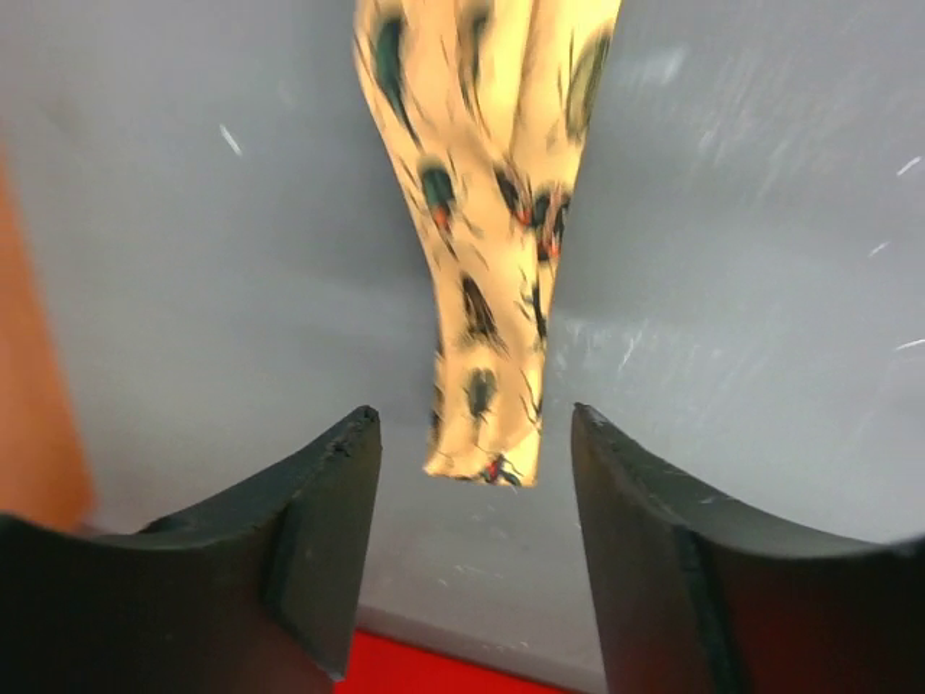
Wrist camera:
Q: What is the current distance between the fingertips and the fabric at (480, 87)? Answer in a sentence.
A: Measured from the fingertips, the fabric at (480, 87) is 8.0 centimeters away.
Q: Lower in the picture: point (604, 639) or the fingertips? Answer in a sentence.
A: In the picture, point (604, 639) appears lower than the fingertips.
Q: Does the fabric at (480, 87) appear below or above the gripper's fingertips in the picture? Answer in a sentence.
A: In the picture, the fabric at (480, 87) is above the gripper's fingertips.
